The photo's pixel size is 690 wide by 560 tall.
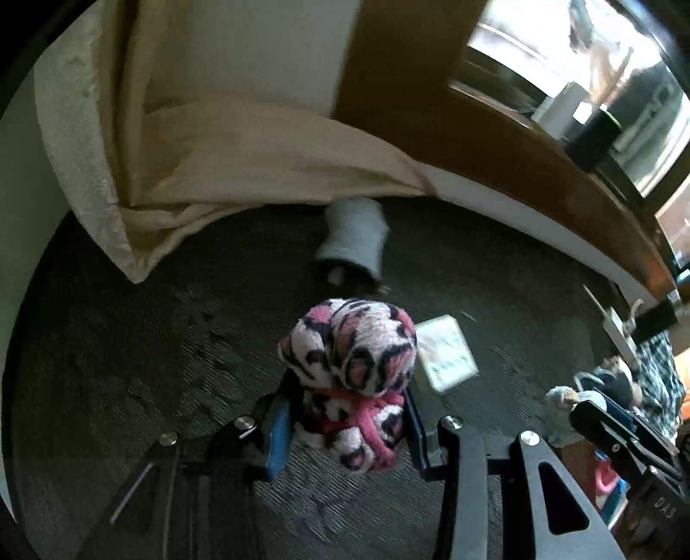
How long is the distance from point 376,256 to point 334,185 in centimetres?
10.8

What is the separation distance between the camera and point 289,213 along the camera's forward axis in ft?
0.885

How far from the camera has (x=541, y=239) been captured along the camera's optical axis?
376 millimetres

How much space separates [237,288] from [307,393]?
159 mm

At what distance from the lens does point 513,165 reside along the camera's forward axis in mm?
272

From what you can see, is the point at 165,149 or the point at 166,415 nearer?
the point at 166,415

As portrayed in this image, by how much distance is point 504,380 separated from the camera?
23.7 cm

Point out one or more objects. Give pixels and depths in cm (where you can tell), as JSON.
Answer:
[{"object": "white power strip", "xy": [618, 332]}, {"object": "beige curtain", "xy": [215, 172], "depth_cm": 20.5}, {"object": "grey rolled sock", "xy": [355, 241], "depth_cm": 20.6}]

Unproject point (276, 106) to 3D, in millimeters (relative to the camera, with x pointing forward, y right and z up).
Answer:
(214, -75, 205)

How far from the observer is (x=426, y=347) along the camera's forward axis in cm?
18.6

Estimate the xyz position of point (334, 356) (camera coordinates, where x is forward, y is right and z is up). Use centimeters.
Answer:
(8.5, -0.5, -1.7)

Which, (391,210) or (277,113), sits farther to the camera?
(391,210)

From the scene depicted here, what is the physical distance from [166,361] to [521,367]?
353 mm

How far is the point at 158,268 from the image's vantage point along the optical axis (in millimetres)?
209

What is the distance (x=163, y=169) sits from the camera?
0.602 ft

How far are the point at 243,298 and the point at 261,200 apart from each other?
100 millimetres

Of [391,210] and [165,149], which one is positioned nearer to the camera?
[165,149]

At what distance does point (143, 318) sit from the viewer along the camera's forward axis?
186 millimetres
